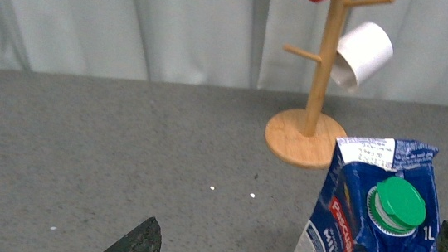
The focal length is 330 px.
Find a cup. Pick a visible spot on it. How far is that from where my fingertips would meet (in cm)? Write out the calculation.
Where the fingertips would meet: pixel (298, 231), depth ≈ 10.2 cm
Cup: pixel (366, 48), depth ≈ 41.4 cm
Ahead = object depth − fingertip depth = 41.4 − 10.2 = 31.2 cm
Right of the fingertips ≈ 11.7 cm
Down from the fingertips ≈ -17.3 cm
Total distance = √(ahead² + right² + down²) = √(31.2² + 11.7² + (-17.3)²) = 37.5 cm
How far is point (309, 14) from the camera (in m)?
0.50
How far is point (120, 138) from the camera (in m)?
0.48
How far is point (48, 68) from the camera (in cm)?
57.3
